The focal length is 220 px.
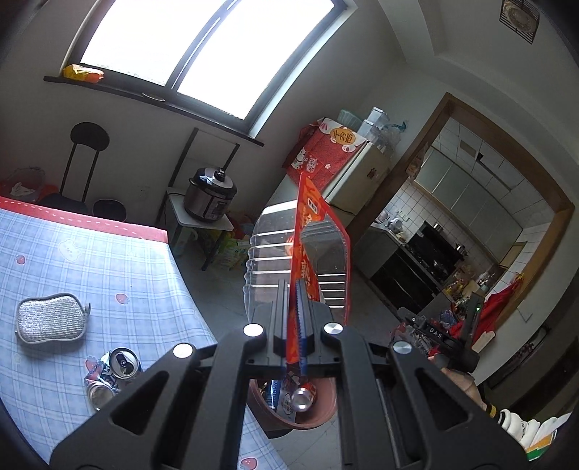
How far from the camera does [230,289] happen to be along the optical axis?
62.05 inches

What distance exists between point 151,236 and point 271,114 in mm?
1282

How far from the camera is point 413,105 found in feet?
5.081

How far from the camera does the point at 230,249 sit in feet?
5.299

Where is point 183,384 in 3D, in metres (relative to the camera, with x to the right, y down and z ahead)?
(-0.032, 0.046, 0.049)

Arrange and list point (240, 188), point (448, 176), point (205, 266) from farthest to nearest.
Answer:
1. point (448, 176)
2. point (240, 188)
3. point (205, 266)

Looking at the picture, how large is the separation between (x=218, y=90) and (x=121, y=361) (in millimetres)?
1549

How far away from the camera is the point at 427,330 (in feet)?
0.896

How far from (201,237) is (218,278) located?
347 mm

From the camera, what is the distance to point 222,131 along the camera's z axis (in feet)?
4.312

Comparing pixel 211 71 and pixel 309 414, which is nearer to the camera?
pixel 309 414

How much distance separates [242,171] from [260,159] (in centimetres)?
16.4

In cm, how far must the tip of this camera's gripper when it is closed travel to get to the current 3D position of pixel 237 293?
156.4

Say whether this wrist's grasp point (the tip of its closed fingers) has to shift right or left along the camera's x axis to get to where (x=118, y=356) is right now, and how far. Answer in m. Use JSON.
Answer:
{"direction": "left", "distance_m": 0.265}

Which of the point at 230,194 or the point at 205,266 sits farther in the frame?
the point at 205,266

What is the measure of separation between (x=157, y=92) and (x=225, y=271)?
139.1 cm

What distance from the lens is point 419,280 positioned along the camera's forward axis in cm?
272.2

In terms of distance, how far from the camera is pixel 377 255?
3159 mm

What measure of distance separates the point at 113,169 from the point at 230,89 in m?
0.933

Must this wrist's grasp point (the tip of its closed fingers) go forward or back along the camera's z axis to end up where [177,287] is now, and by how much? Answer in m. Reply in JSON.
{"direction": "forward", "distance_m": 0.310}

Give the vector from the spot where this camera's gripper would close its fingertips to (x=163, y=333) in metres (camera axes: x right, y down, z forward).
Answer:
(-0.240, 0.159, 0.212)

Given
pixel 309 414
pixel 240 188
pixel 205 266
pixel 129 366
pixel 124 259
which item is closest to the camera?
pixel 129 366

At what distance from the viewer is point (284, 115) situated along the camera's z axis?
150.1cm

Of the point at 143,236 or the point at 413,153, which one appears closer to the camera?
the point at 143,236

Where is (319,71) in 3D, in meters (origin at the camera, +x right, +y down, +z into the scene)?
(0.226, -1.216, 1.360)

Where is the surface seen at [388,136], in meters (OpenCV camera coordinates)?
(0.731, -0.712, 1.430)

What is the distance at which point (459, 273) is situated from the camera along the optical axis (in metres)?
2.676
